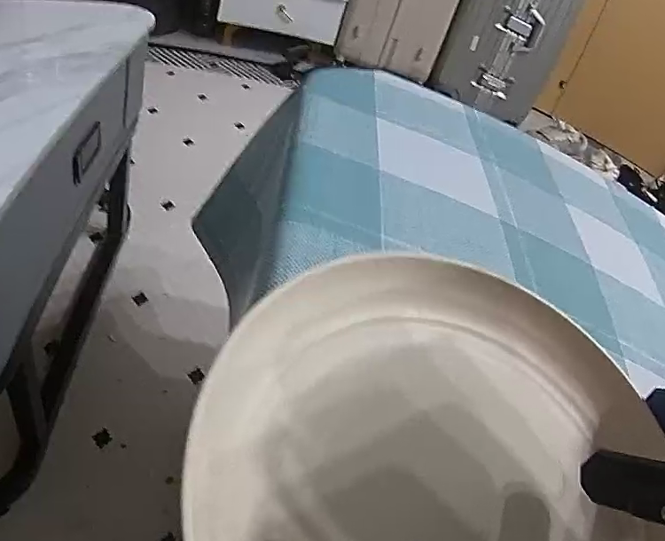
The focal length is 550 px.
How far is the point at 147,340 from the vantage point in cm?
68.6

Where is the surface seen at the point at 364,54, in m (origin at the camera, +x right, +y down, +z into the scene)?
(0.125, -0.648, 1.549)

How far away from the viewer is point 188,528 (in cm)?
10.3

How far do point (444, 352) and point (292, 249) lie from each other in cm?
7.4

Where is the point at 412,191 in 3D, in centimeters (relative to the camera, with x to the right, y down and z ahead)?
(4.5, -4.4, 29.6)

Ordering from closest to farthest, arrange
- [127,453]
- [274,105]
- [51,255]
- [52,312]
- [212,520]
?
[212,520], [51,255], [127,453], [52,312], [274,105]

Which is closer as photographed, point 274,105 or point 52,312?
point 52,312

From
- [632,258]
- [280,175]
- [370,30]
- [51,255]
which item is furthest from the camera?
[370,30]

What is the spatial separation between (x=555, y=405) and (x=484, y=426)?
0.04 m

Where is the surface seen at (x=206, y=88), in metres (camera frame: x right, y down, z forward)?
(-0.288, -0.467, 1.294)

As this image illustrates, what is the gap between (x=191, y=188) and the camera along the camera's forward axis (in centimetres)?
95.7

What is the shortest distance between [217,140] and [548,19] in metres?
1.07

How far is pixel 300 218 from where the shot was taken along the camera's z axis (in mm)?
243

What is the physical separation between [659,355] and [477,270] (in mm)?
172

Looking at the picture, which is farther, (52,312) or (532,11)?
(532,11)

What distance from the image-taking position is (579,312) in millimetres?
277

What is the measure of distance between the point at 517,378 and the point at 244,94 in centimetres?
124.8

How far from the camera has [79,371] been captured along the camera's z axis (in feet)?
2.02

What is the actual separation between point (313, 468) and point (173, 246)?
2.403ft

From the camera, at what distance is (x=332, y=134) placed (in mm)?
314

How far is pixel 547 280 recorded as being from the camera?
0.934 feet

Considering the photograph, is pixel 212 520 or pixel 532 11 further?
pixel 532 11

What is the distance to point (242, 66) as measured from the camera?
4.787 ft
